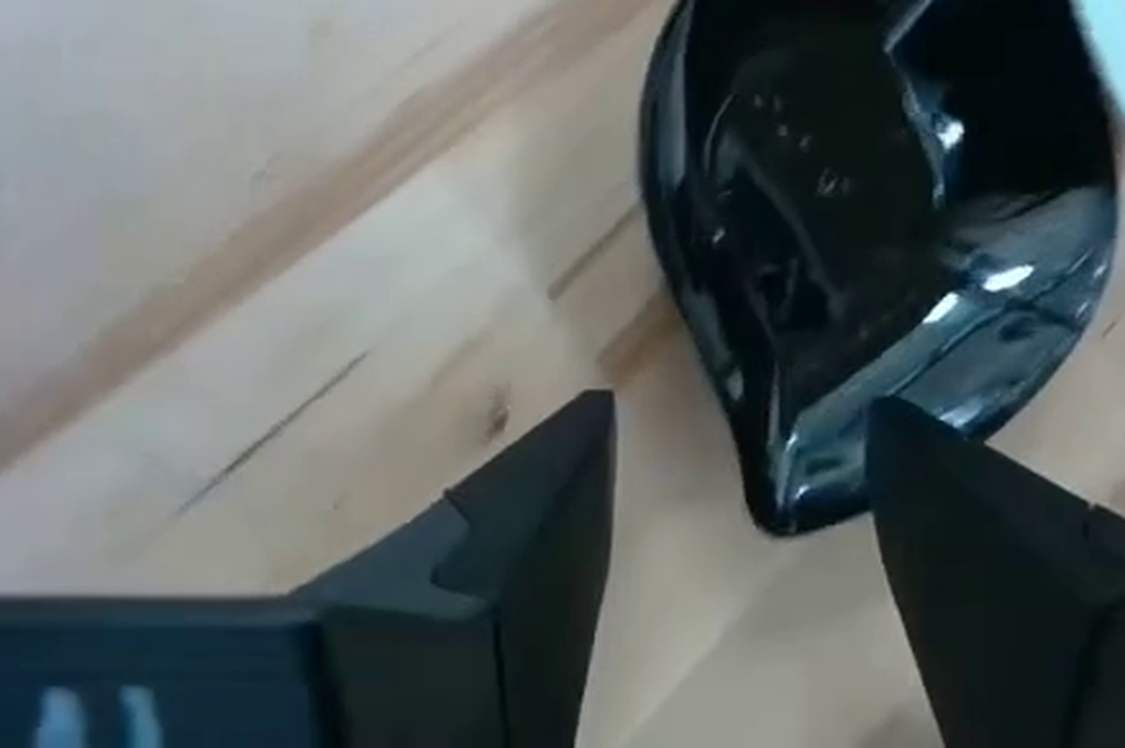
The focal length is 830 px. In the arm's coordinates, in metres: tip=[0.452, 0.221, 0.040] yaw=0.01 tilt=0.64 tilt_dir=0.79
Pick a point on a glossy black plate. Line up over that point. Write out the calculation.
Glossy black plate: pixel (867, 300)
Going straight down, the gripper lands at: (758, 438)
Error right in the image ~ 0.006 m
Error up in the image ~ 0.017 m
Image right, in the arm's axes = (cos(yaw), sin(yaw)) = (cos(0.01), sin(0.01)) = (1.000, 0.010)
Image up, in the arm's axes = (-sin(yaw), cos(yaw)) = (-0.010, 1.000)
Move = error right * image right + error up * image up = 0.006 * (1.000, 0.010) + 0.017 * (-0.010, 1.000) = (0.006, 0.017) m
Goal = tip + move = (0.452, 0.221) + (0.006, 0.017) = (0.458, 0.238) m
Length of the move = sqrt(0.006**2 + 0.017**2) = 0.018 m
Lined up before the move (within 0.02 m)? 0.018 < 0.02, so yes
